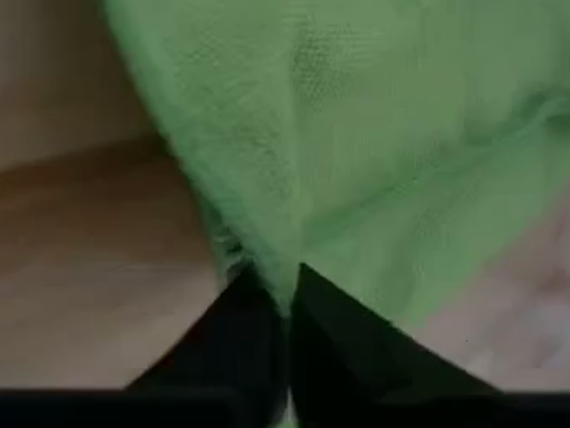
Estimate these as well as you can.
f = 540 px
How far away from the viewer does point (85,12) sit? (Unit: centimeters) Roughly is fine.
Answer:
10cm
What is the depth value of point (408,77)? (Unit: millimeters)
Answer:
177mm
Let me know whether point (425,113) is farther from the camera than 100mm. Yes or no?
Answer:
Yes
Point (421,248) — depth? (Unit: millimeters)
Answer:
205mm
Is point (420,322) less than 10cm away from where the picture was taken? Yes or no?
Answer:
No
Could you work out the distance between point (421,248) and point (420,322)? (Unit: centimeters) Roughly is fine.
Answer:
3cm
